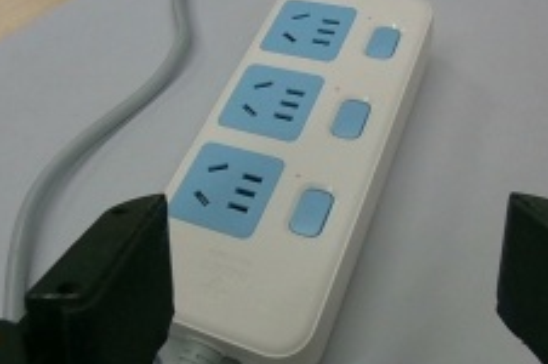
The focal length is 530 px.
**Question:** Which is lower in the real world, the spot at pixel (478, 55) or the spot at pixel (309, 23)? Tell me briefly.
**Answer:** It's the spot at pixel (478, 55).

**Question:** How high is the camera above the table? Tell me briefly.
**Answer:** The camera is at 7.2 inches.

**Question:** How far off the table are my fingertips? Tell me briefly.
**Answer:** The drop is 3.3 inches.

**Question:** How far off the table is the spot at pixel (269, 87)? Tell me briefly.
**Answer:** It's 1.2 inches up.

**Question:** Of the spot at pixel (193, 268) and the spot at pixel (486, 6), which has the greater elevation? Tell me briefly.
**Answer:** It's the spot at pixel (193, 268).

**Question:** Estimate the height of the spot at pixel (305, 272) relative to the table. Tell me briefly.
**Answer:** It's 1.1 inches up.

